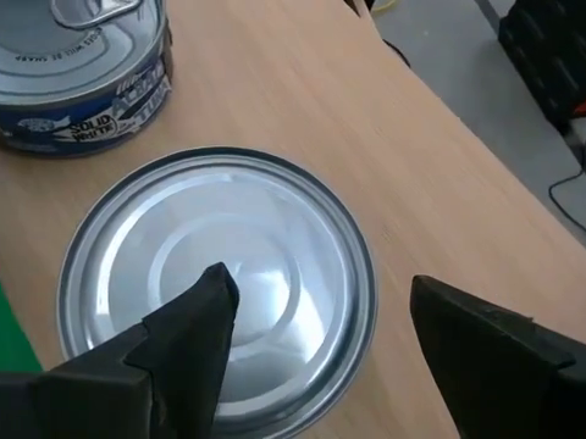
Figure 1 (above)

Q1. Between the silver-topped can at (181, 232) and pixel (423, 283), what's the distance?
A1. roughly 2.8 in

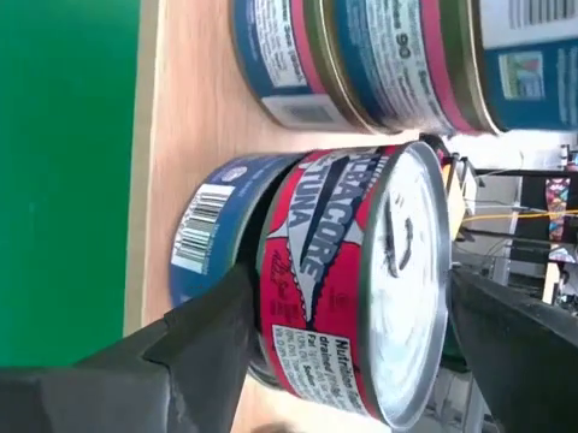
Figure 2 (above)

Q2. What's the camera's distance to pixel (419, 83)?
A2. roughly 4.1 in

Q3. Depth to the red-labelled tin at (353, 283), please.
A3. roughly 3.5 in

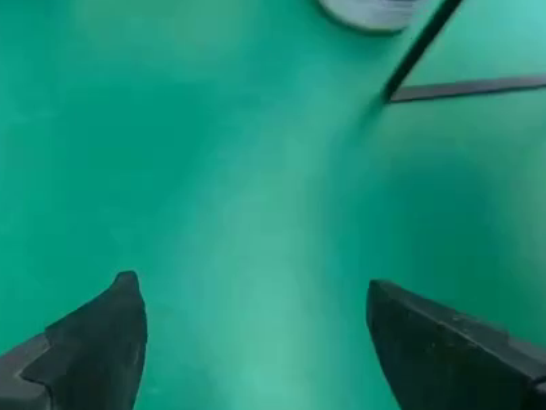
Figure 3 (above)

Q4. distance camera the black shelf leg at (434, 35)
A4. roughly 10.0 in

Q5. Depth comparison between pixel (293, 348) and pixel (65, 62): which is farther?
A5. pixel (65, 62)

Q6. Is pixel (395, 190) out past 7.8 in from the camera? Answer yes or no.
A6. yes

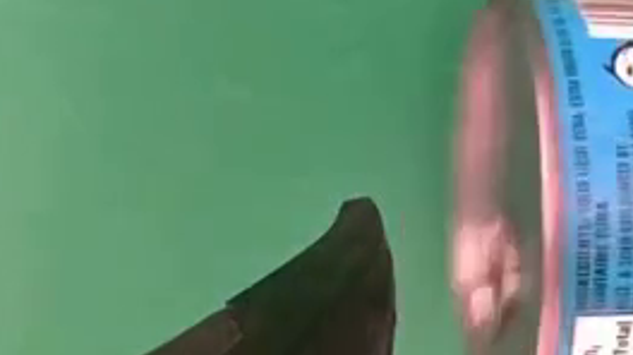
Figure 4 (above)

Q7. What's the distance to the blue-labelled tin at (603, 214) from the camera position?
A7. roughly 3.7 in

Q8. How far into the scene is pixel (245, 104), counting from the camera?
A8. roughly 7.4 in

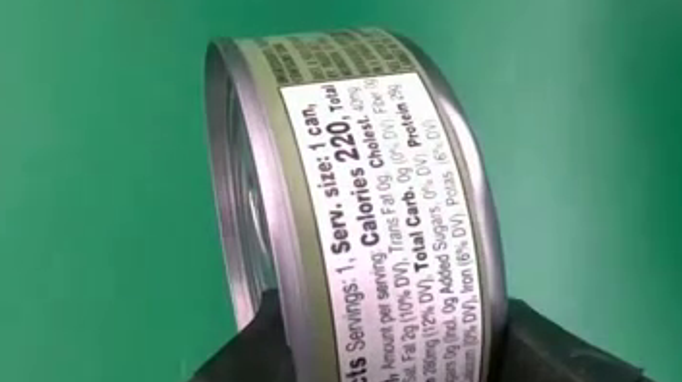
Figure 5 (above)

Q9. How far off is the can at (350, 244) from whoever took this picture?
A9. roughly 3.5 in

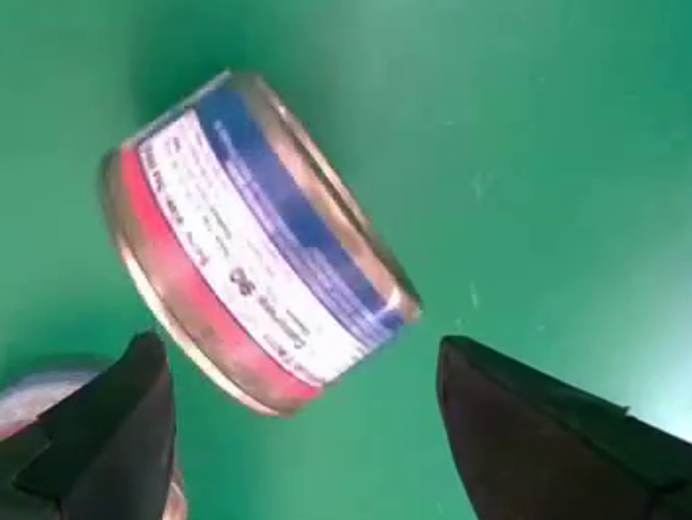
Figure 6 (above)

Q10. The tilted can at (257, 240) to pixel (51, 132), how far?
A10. roughly 3.8 in

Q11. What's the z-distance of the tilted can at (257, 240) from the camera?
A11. roughly 4.6 in

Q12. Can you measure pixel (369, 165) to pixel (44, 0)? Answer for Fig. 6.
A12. roughly 4.2 in

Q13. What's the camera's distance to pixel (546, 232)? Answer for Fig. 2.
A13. roughly 97.5 in

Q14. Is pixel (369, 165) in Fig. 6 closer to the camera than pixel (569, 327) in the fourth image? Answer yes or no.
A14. no

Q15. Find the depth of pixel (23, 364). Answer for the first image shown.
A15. roughly 4.8 in

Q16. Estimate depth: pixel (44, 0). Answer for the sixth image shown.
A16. roughly 6.1 in

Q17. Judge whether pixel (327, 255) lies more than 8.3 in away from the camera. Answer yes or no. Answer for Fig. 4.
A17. no

